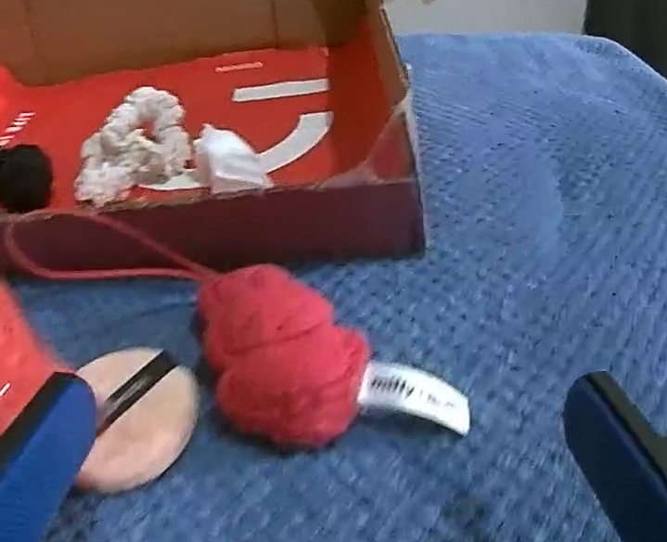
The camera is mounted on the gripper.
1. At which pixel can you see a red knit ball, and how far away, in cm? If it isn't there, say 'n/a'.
[281, 360], 16.0 cm
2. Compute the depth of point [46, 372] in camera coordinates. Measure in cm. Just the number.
13.3
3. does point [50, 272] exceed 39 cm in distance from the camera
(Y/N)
N.
